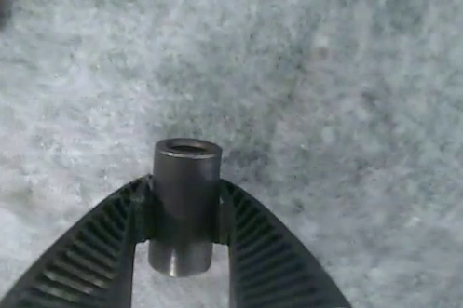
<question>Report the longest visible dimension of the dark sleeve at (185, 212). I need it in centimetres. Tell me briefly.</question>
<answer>About 3.8 centimetres.</answer>
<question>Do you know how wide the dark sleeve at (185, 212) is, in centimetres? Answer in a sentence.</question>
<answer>That'd be about 1.8 centimetres.</answer>
